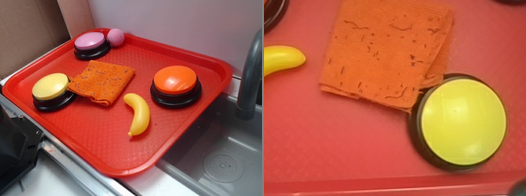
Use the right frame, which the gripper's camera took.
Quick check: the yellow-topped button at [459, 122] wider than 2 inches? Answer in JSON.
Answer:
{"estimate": true}
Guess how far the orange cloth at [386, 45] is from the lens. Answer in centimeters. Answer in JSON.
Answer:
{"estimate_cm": 28.9}
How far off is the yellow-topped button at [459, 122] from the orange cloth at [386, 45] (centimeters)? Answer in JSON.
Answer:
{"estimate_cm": 9.3}
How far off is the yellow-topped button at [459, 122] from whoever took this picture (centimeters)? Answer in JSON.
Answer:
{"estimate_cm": 26.9}
